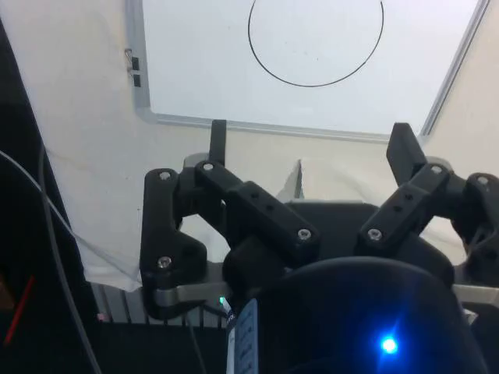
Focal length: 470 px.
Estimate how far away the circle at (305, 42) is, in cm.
53.8
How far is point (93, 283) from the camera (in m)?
0.941
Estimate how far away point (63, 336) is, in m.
1.050
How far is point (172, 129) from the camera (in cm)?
65.2
